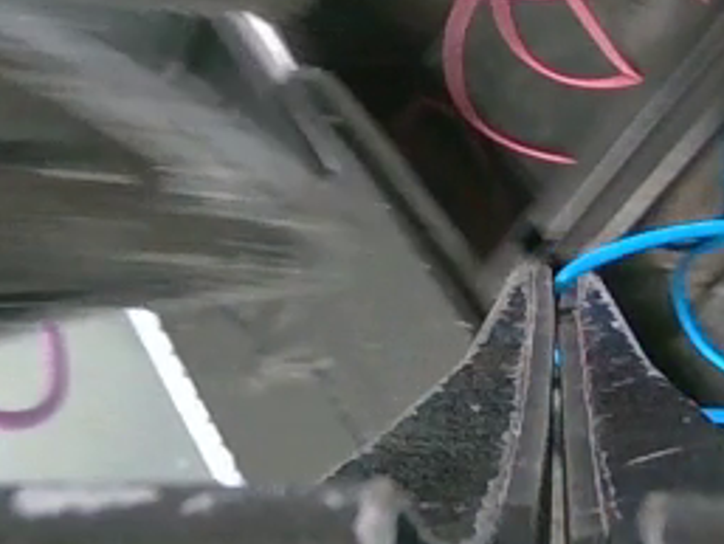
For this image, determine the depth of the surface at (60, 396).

50.4 cm

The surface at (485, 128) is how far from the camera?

34.0 cm

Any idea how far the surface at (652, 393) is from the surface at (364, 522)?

6.6 cm

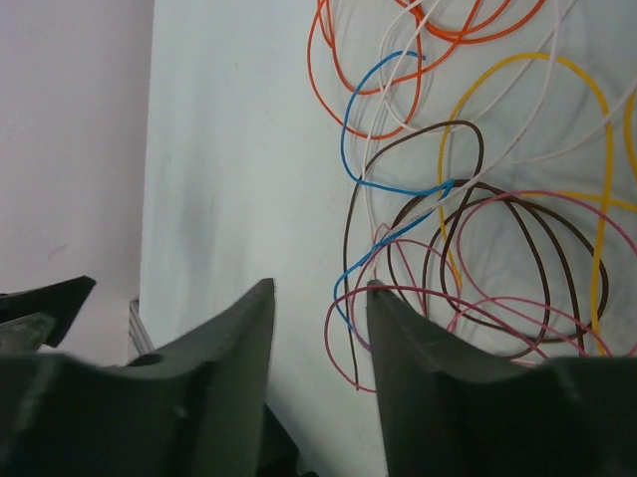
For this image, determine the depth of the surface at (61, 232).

61.4 cm

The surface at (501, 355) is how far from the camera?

17.8 cm

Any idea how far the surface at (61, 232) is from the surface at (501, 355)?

66.0 cm

